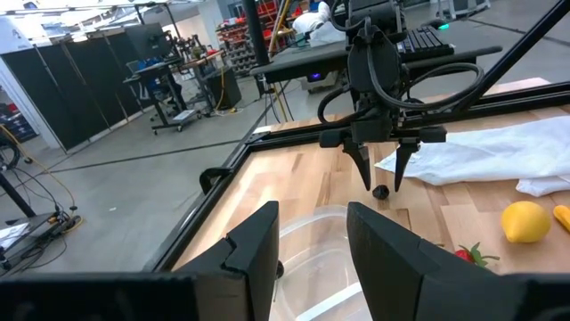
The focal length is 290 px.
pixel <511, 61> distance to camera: 0.553 m.
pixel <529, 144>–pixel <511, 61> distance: 0.206 m.
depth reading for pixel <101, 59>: 4.346 m.
